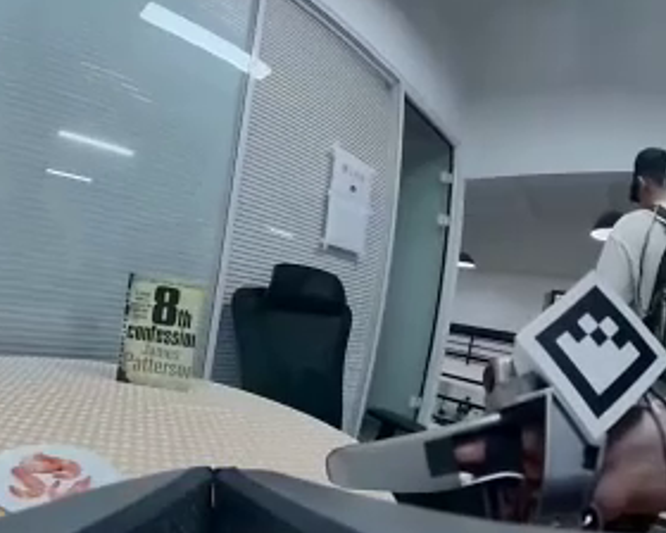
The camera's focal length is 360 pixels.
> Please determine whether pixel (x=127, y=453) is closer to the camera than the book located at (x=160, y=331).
yes
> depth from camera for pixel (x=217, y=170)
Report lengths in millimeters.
1201 mm
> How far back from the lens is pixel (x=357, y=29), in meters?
1.871 m
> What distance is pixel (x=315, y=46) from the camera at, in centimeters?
161.1 cm
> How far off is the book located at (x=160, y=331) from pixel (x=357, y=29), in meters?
1.930 m
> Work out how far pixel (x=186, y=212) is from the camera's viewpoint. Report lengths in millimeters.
1107 mm
